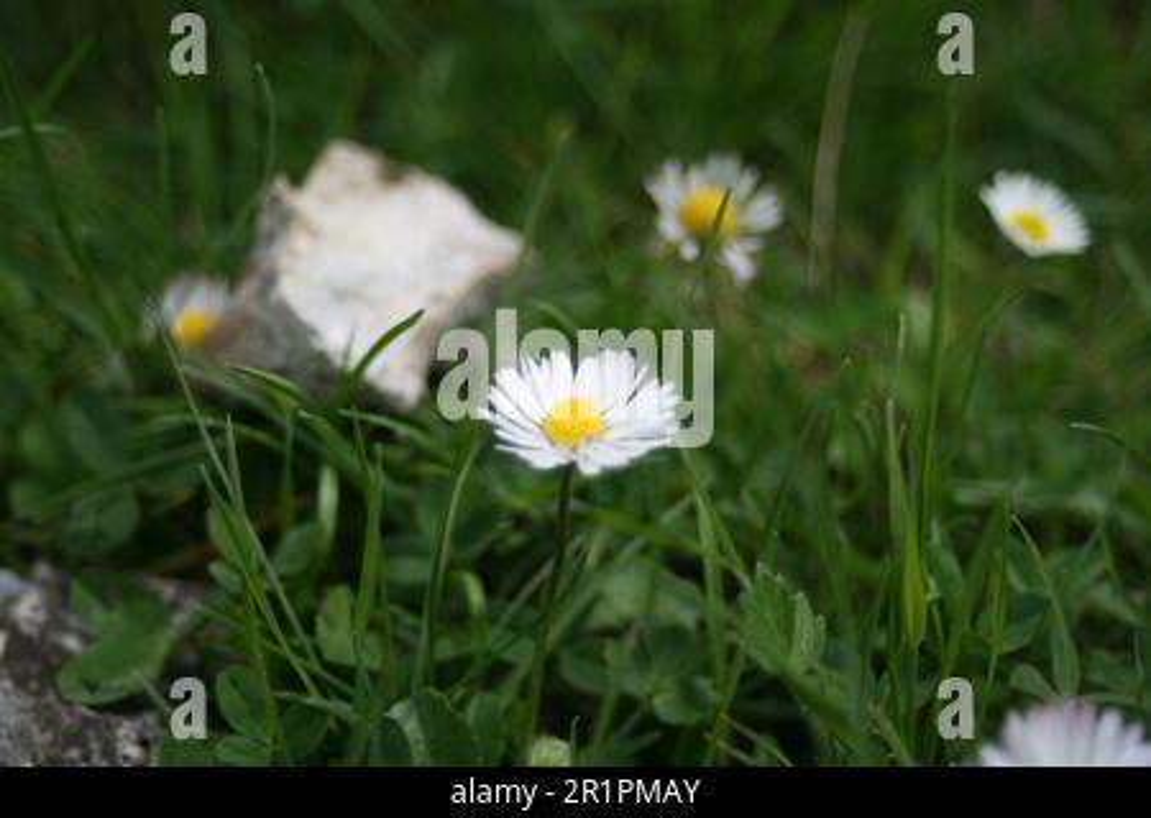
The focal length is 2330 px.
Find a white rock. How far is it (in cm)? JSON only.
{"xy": [359, 274], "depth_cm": 33.3}
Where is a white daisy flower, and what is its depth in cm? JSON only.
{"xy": [581, 410], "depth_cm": 27.1}
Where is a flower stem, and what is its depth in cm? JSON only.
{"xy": [548, 604], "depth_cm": 27.0}
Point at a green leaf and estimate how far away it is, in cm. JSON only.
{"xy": [116, 642], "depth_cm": 28.8}
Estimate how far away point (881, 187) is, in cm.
39.9
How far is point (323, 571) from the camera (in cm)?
30.3
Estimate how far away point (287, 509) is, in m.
0.30
